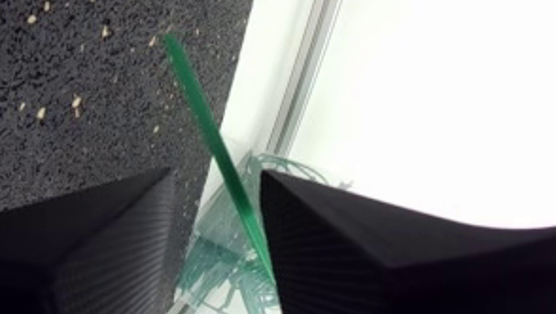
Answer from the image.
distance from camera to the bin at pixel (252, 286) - 51.2 centimeters.
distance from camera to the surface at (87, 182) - 21.0 centimeters.
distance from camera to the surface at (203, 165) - 40.6 centimeters.
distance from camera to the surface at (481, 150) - 73.8 centimeters.
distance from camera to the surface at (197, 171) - 39.7 centimeters.
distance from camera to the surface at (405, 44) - 68.7 centimeters.
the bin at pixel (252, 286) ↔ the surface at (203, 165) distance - 19.0 centimeters.
